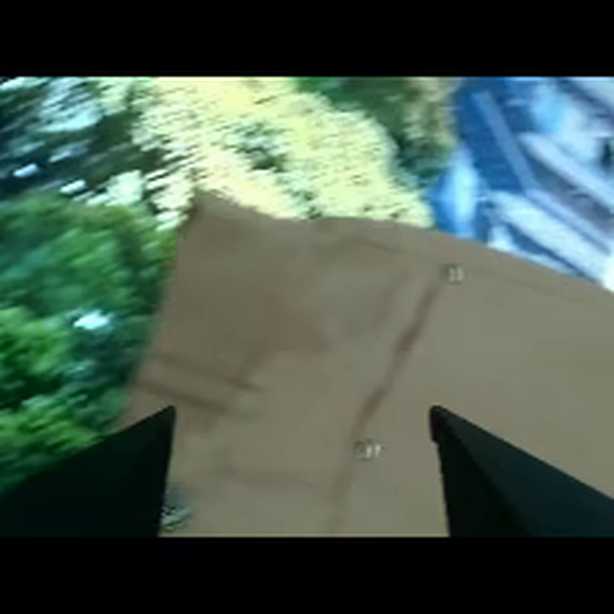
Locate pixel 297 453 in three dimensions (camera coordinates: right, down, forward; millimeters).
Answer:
(4, 56, 267)

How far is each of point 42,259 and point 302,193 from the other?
10.9cm

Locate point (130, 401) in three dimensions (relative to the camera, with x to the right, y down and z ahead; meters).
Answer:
(-0.059, 0.032, 0.249)

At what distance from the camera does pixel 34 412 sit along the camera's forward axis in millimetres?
239

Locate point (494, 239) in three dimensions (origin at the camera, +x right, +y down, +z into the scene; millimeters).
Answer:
(99, -36, 312)

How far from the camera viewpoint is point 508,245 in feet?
1.031

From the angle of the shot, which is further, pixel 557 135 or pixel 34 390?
pixel 557 135

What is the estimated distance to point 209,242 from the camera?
264mm

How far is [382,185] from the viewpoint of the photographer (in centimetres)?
29.4

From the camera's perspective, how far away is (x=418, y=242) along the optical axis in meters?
0.295

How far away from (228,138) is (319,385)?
0.109 metres

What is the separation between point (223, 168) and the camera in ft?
0.887

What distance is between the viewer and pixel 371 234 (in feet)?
0.946

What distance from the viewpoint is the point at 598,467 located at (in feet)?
1.053

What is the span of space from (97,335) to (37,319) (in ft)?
0.073

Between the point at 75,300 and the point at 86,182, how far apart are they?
4.6 centimetres

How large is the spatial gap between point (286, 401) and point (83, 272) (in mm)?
94

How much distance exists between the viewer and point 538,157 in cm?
32.5

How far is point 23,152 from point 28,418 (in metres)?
0.099
